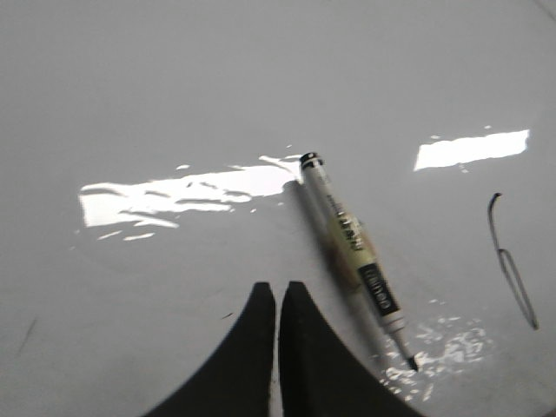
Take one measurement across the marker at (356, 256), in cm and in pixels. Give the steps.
Real size ≈ 13.0 cm
Edges: (310, 153), (399, 350)
Size in pixels = sqrt((399 - 310)^2 + (350 - 153)^2) = 216 px
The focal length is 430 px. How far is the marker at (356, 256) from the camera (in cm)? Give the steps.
Distance = focal length * real size / size in pixels = 430 * 13.0 / 216 = 25.9 cm
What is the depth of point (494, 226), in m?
0.34
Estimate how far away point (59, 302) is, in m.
0.21
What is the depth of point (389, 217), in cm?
30.3
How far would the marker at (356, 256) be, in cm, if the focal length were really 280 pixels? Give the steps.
Distance = focal length * real size / size in pixels = 280 * 13.0 / 216 = 16.9 cm
